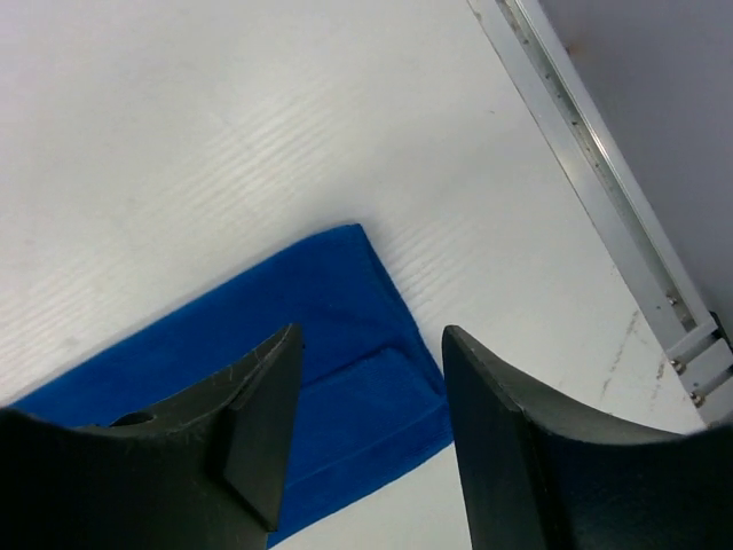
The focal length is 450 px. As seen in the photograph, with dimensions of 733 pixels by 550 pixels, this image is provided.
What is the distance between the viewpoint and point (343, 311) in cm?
22.0

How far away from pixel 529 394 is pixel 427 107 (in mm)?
164

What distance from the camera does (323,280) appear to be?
21.5 centimetres

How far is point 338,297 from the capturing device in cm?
21.8

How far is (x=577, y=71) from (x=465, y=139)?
0.243 ft

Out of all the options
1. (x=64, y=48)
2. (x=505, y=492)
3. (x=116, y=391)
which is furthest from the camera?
(x=116, y=391)

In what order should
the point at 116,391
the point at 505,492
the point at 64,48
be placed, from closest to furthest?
the point at 505,492 < the point at 64,48 < the point at 116,391

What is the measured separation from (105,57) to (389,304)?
166mm

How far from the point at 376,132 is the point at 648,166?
151mm

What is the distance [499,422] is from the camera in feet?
0.27

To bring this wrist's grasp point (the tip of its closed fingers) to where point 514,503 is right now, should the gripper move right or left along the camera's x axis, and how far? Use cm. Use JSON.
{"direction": "right", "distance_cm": 2.4}

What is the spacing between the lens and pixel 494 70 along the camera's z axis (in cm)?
21.5

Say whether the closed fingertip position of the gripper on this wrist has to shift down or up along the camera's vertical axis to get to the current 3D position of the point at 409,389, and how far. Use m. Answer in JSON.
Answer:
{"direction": "down", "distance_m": 0.036}

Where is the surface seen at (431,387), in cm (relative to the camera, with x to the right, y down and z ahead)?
(2.9, 5.5, 23.3)

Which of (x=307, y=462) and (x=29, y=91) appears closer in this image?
(x=29, y=91)

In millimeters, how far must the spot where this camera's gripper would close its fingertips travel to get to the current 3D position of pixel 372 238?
83

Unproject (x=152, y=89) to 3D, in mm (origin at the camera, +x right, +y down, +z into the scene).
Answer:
(-98, -85, 196)

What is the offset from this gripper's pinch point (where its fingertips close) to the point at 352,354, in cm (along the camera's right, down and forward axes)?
(-1.0, 1.8, 7.8)

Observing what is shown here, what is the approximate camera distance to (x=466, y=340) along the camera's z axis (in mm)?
127

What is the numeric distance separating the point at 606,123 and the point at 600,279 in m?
0.08

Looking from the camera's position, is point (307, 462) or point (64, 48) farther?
point (307, 462)

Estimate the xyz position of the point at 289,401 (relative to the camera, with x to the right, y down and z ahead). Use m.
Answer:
(-0.024, 0.033, 0.126)

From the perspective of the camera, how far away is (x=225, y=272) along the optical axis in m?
0.22

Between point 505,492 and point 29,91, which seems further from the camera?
point 29,91

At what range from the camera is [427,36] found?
0.681 ft

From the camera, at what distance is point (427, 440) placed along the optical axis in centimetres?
24.2

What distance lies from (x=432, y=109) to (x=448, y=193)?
40 mm
